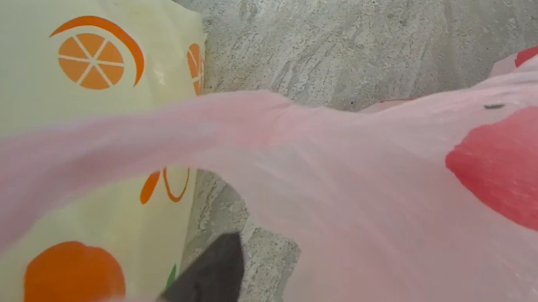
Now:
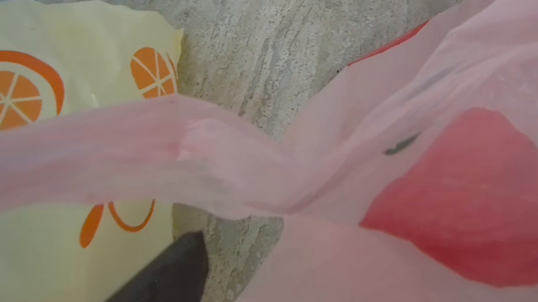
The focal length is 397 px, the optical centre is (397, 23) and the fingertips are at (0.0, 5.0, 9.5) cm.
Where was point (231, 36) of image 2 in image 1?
[253, 51]
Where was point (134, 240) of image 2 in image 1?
[174, 209]
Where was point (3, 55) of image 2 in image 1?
[97, 21]
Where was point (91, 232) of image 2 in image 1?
[149, 192]
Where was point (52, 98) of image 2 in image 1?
[134, 68]
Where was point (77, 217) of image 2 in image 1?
[140, 176]
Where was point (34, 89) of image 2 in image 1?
[119, 57]
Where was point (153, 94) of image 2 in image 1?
[197, 85]
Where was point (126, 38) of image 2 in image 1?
[184, 32]
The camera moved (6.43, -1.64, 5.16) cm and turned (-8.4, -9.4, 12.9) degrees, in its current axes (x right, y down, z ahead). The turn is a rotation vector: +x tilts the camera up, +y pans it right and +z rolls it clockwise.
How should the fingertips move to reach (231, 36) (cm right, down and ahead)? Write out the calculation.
In image 1: (253, 51)
Lens distortion: small
Without the rotation = (253, 51) rotated by (8.4, 9.4, -12.9) degrees = (326, 16)
Shift in x = 326 - 231 = 95 px
Pixels from centre = 326 - 397 = -71 px
Depth = (focal length · move right - pixels from centre · move ahead) / shift = (397 · 6.43 - (-71) · 5.16) / 95 = (2552.71 - (-366.36)) / 95 = 2919.07 / 95 = 30.7 cm
Right of the camera = (x - centre x) · depth / focal length = (231 - 397) · 30.7 / 397 = -12.8 cm
Down from the camera = (y - centre y) · depth / focal length = (36 - 23) · 30.7 / 397 = 1.0 cm
Offset = (right, down, depth) - fingertips = (-12.8, 1.0, 30.7) - (0.0, 5.0, 9.5) = (-12.8, -4.0, 21.2) cm
If I closed now, would that point be between the fingertips? no
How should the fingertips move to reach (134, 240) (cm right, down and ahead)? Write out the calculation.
In image 1: (174, 209)
Lens distortion: small
Without the rotation = (174, 209) rotated by (8.4, 9.4, -12.9) degrees = (297, 165)
Shift in x = 297 - 134 = 163 px
Pixels from centre = 297 - 397 = -100 px
Depth = (focal length · move right - pixels from centre · move ahead) / shift = (397 · 6.43 - (-100) · 5.16) / 163 = (2552.71 - (-516)) / 163 = 3068.71 / 163 = 18.8 cm
Right of the camera ≈ -12.5 cm
Down from the camera ≈ 9.6 cm
Offset = (right, down, depth) - fingertips = (-12.5, 9.6, 18.8) - (0.0, 5.0, 9.5) = (-12.5, 4.6, 9.3) cm
If I closed now, would that point be between the fingertips? no
